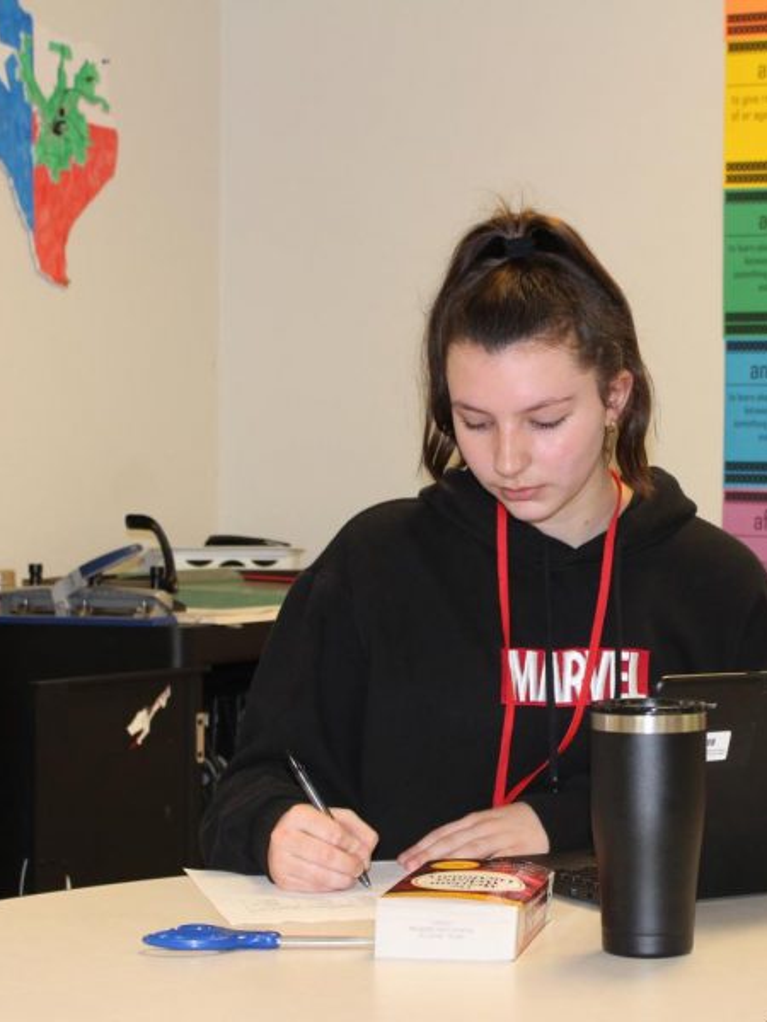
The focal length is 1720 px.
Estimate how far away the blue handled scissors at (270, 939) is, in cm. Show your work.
Opposite edges: (141, 939), (371, 939)
Actual size across the view: about 17.0 cm
Size in pixels = 371 - 141 = 230 px
Depth = focal length * actual size / size in pixels = 1720 * 17.0 / 230 = 127.1 cm
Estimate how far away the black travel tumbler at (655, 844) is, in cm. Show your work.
Opposite edges: (650, 698), (643, 958)
Actual size across the view: about 18.6 cm
Size in pixels = sqrt((650 - 643)^2 + (958 - 698)^2) = 260 px
Depth = focal length * actual size / size in pixels = 1720 * 18.6 / 260 = 123.0 cm
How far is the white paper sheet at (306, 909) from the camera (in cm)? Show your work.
Opposite edges: (191, 882), (402, 872)
Actual size across the view: about 17.4 cm
Size in pixels = sqrt((402 - 191)^2 + (882 - 872)^2) = 211 px
Depth = focal length * actual size / size in pixels = 1720 * 17.4 / 211 = 141.8 cm
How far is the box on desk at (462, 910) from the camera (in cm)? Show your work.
Opposite edges: (374, 912), (548, 912)
Actual size across the view: about 12.6 cm
Size in pixels = 548 - 374 = 174 px
Depth = focal length * actual size / size in pixels = 1720 * 12.6 / 174 = 124.6 cm
